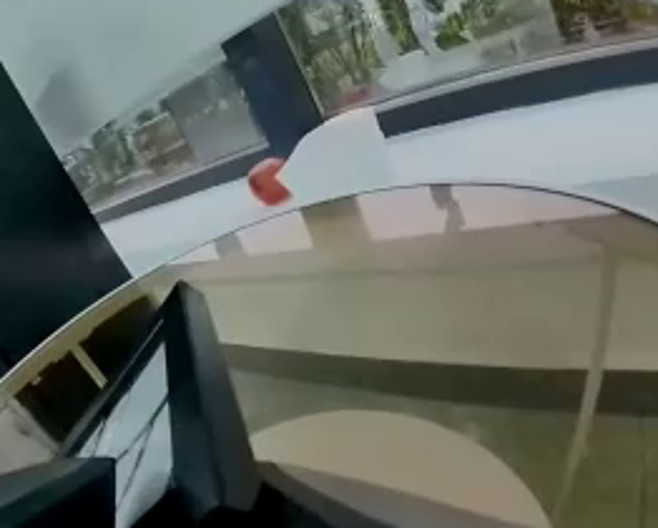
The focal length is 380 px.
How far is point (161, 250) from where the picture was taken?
0.71 metres

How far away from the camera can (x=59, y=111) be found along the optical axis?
85.3cm

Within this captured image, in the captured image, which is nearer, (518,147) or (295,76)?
(518,147)

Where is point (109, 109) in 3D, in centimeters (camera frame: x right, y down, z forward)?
(-51.5, -39.8, 79.5)

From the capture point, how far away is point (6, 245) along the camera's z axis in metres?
0.56

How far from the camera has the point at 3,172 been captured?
0.56 m

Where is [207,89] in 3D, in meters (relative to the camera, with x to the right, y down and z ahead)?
(-0.290, -0.460, 0.910)

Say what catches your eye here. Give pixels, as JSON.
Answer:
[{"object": "glass counter", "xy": [591, 325]}]

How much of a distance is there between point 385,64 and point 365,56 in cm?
4.3

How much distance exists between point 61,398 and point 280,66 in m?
0.70

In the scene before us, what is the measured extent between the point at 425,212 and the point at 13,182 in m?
0.75

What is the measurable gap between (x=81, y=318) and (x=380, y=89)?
2.332 ft

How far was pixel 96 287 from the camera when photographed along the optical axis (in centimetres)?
74.6

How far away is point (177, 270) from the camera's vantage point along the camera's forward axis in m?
0.44

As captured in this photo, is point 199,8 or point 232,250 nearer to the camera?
point 232,250

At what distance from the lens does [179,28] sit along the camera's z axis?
62.5cm

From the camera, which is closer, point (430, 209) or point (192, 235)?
point (430, 209)

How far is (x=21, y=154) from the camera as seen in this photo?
0.60m
